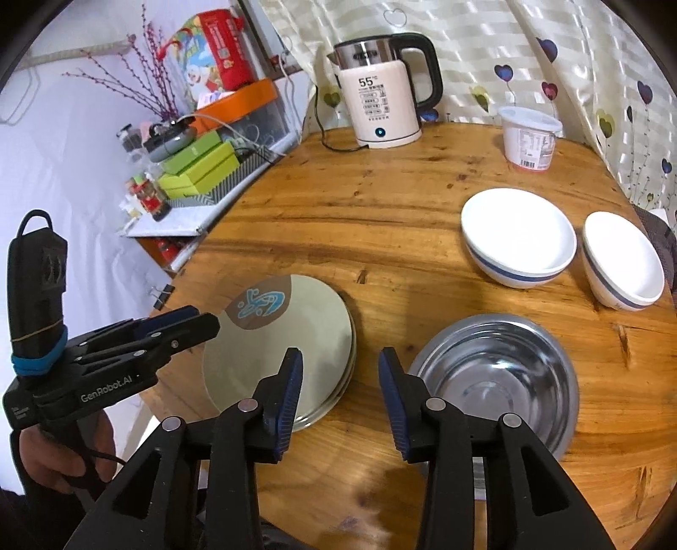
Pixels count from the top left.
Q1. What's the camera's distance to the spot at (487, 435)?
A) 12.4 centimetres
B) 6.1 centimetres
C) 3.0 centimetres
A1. B)

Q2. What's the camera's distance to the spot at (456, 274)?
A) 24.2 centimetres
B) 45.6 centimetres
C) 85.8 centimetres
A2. A)

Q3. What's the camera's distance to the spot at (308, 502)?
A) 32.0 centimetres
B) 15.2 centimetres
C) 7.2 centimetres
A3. B)

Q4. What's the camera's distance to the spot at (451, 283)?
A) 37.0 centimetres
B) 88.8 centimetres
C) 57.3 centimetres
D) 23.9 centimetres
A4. D)

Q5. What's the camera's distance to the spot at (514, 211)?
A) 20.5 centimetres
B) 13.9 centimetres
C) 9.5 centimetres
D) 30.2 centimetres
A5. A)

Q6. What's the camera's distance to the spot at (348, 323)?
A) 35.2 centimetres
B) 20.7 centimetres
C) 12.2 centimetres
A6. B)

